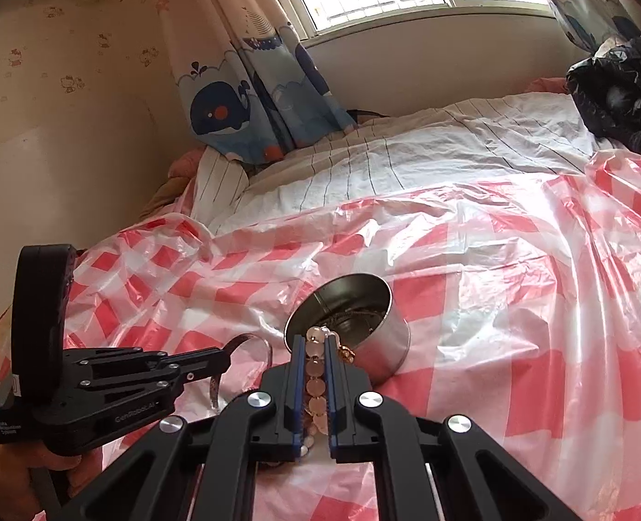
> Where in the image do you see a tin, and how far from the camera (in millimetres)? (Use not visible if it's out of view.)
350,327, 270 millimeters
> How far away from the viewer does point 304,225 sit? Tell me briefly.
In camera coordinates, point 304,225 has a depth of 464 millimeters.
